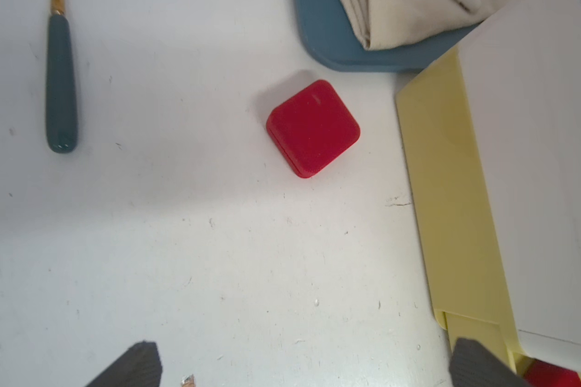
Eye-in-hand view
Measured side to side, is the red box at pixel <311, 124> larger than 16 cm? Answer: no
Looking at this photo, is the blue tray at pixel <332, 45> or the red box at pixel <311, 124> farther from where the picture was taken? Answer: The blue tray is deeper.
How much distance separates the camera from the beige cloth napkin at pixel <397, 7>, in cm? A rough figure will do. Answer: Roughly 28 cm.
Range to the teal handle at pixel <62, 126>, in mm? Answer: Somewhere near 197 mm.
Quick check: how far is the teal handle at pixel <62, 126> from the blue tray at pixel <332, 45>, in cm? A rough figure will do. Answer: Roughly 22 cm in a straight line.
